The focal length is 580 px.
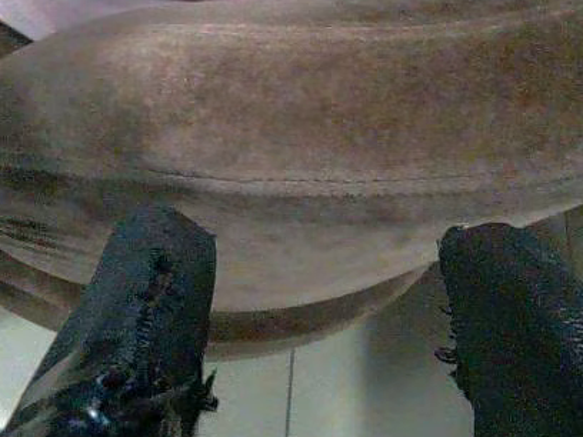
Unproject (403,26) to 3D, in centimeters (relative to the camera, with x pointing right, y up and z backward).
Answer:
(5.1, 8.9, -26.3)

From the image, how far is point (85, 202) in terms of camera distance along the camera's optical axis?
10.50 inches

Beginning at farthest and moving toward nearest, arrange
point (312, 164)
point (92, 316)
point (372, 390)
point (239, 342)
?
point (372, 390) → point (239, 342) → point (312, 164) → point (92, 316)

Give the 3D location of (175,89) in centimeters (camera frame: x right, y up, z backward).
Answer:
(-5.1, 5.7, -25.0)

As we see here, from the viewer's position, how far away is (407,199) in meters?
0.25

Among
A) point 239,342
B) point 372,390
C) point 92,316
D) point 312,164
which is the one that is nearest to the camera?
point 92,316

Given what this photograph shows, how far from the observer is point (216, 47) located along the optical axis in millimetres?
259

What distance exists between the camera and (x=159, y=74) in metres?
0.25

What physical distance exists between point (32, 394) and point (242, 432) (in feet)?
2.63

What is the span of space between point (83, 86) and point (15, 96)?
0.04 meters

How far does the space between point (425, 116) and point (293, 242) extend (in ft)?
0.29

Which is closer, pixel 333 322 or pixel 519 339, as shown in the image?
pixel 519 339

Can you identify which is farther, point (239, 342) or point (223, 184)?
point (239, 342)

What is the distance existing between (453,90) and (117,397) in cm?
22.2

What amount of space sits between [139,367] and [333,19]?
0.23m

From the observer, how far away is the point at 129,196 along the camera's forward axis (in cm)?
25.3

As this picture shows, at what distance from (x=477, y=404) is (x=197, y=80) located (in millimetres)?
198

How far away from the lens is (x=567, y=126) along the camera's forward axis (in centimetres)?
25.3

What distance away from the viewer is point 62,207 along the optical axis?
0.916 ft

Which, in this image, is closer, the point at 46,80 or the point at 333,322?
the point at 46,80

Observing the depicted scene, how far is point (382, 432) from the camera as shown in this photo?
0.88 m

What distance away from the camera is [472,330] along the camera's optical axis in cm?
9.1

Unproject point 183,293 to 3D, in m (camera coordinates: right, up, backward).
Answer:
(-0.014, -0.010, -0.075)
